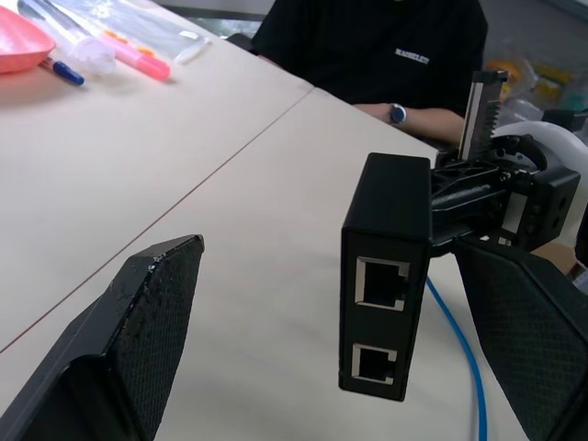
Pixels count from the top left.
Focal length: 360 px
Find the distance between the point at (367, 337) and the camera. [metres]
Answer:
About 0.096 m from the camera.
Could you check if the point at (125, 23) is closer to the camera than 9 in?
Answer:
No.
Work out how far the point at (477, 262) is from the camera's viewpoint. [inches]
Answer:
3.3 in from the camera.
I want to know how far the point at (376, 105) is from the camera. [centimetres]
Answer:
That's 83.1 cm.
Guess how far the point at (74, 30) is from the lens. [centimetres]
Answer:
39.9 cm from the camera.
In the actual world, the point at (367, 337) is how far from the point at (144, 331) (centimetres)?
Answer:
5.7 cm or so.
